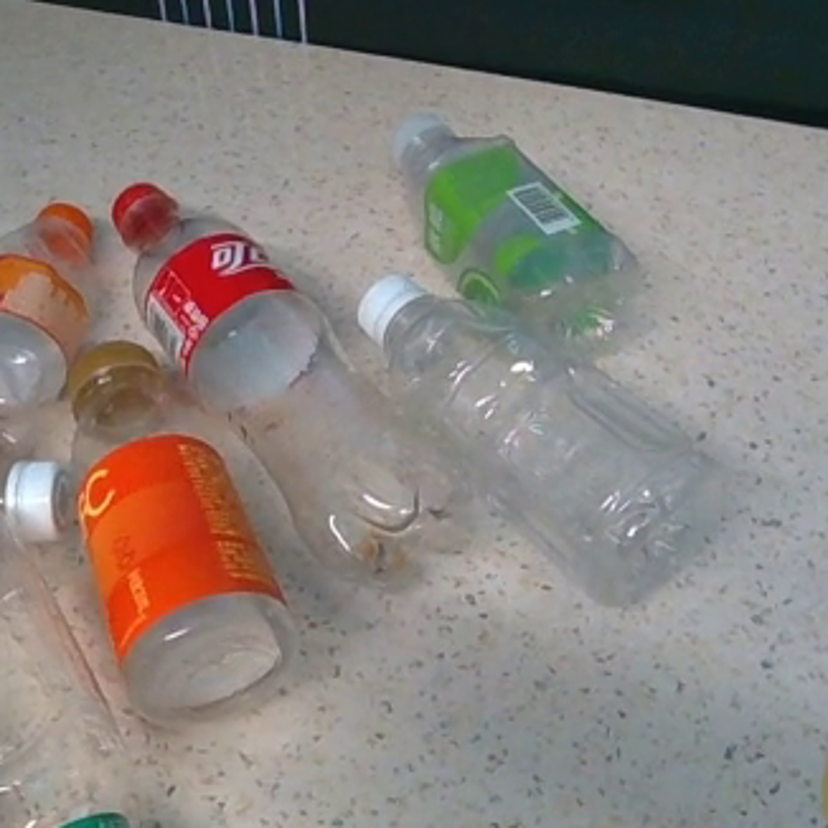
Query: Sweeping the green-capped bottle near 11,714 closer to the orange bottle near 173,562: fingers go on which side of the green-capped bottle near 11,714, left or right, in the camera view?
Options: right | left
Result: left
Query: Would tapping the red bottle near 240,306 from the left move it closer to the middle of the image?
Options: no | yes
Result: yes
Query: Turn the picture a quarter turn clockwise: would the white-capped bottle near 554,433 be above or below the green-capped bottle near 11,714?
Options: below | above
Result: below
